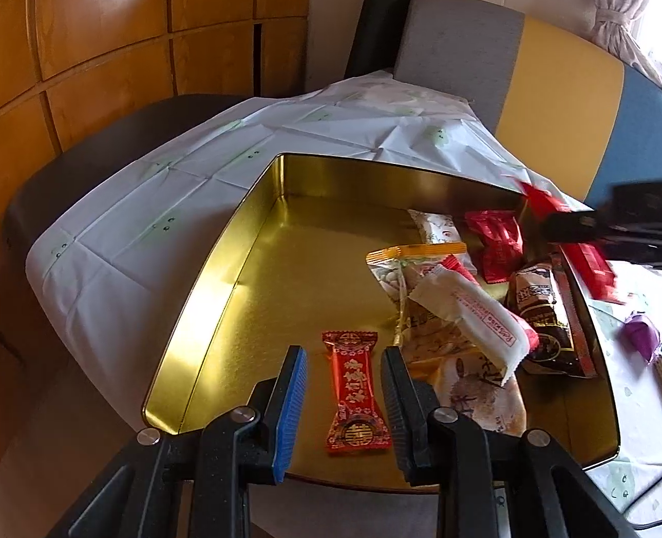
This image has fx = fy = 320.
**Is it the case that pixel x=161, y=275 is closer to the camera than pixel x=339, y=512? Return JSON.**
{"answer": false}

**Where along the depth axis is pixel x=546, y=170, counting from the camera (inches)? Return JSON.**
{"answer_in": 31.8}

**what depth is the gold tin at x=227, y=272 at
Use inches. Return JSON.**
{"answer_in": 9.2}

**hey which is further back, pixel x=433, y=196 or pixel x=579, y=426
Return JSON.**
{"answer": "pixel x=433, y=196"}

